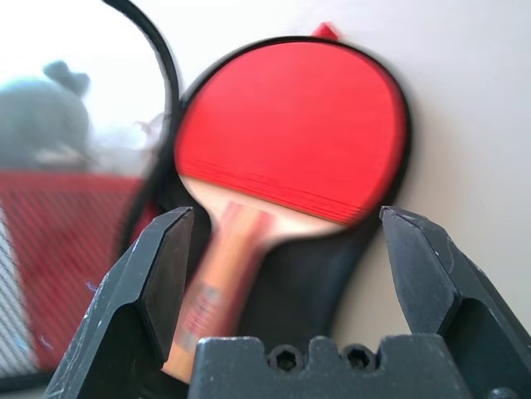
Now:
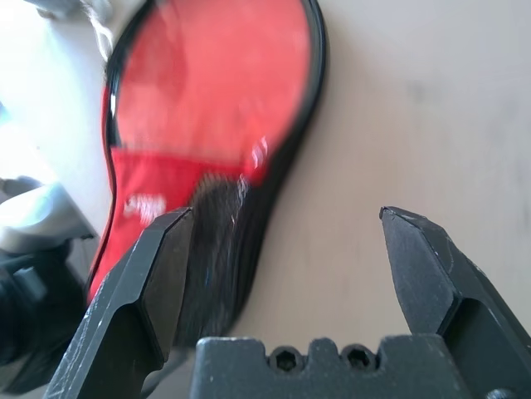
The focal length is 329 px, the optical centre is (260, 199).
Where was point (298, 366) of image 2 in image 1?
on the gripper
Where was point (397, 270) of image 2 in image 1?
on the gripper
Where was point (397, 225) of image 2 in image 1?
on the gripper
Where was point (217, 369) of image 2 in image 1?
on the gripper
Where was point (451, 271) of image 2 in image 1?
on the gripper
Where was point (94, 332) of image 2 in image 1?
on the gripper
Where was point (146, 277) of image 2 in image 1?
on the gripper
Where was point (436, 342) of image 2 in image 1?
on the gripper
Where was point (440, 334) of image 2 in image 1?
on the gripper
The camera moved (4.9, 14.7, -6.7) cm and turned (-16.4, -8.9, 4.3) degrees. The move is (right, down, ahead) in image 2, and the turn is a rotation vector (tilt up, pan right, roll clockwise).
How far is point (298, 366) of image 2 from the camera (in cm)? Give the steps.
Same point in image 1: it moves with the camera, so can't triangulate
Depth ≈ 5.9 cm
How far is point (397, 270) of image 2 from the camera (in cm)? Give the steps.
Same point in image 1: it moves with the camera, so can't triangulate
Depth ≈ 11.0 cm
